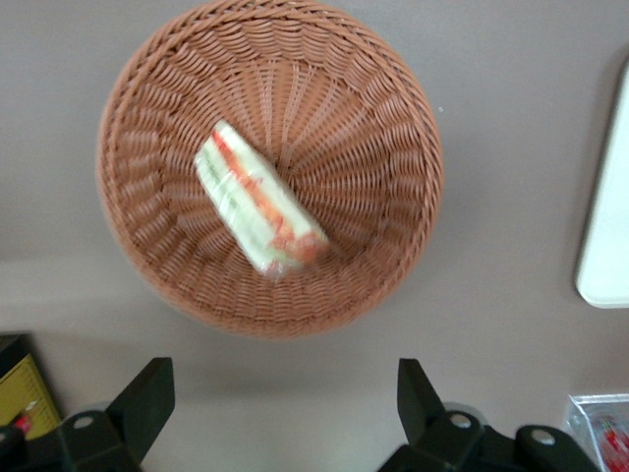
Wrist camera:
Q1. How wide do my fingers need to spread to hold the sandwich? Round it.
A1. 5 cm

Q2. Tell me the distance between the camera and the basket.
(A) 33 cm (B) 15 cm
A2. (A) 33 cm

